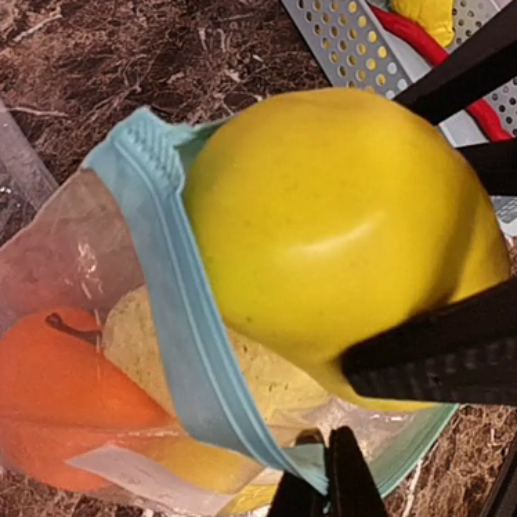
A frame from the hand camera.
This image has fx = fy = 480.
Determine, in the wrist camera frame, whether the TCP must shift up or down to point straight at the big yellow fruit at (342, 221).
Up from the camera's view.

Please report the distance between the lens and the big yellow fruit at (342, 221). Report lengths in inches.
Roughly 2.8 in.

